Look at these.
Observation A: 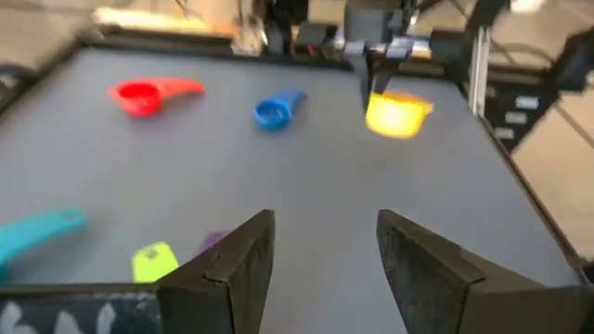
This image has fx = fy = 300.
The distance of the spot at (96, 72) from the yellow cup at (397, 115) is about 48.2 cm.
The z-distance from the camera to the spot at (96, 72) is 49.0 cm.
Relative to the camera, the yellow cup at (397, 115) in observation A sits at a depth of 32.2 cm.
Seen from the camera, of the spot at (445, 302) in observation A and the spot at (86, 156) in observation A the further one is the spot at (86, 156) in observation A.
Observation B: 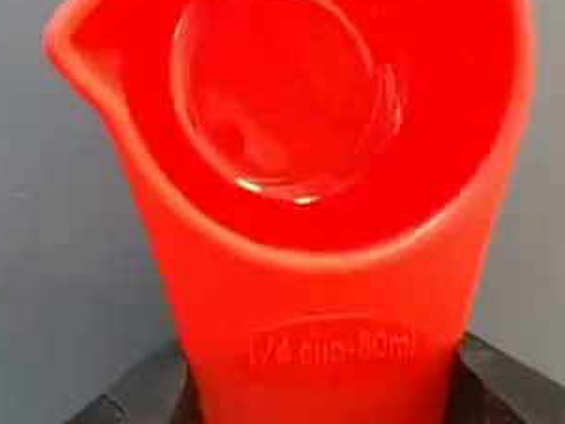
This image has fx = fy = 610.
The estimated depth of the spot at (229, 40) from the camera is 9.4 cm.
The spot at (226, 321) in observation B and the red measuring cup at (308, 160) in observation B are 3.0 cm apart.
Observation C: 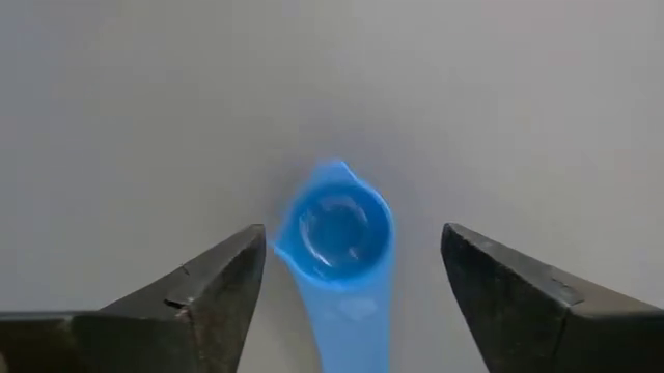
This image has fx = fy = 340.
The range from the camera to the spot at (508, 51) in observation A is 66.3 cm.
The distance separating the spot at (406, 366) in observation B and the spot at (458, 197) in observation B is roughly 2.5 cm.
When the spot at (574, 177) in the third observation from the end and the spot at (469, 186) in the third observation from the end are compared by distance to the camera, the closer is the spot at (469, 186) in the third observation from the end.
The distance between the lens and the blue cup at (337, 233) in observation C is 16.5 cm.
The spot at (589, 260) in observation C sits 17.3 cm from the camera.
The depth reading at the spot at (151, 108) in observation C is 17.9 cm.
